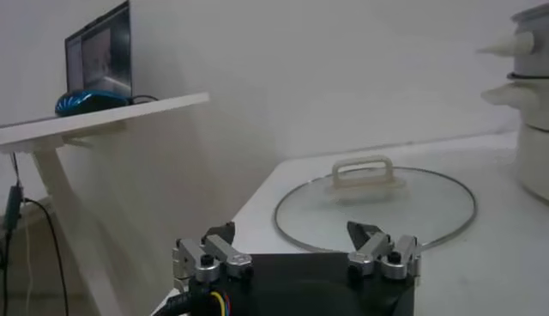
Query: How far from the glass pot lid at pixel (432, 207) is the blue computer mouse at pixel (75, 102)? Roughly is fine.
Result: 50cm
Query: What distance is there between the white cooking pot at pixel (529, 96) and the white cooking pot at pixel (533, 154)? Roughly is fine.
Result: 7cm
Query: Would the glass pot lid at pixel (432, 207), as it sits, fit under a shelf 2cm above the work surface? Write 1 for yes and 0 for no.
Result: 0
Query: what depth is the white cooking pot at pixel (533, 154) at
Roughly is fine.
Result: 33cm
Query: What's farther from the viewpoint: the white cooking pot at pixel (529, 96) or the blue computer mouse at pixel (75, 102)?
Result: the blue computer mouse
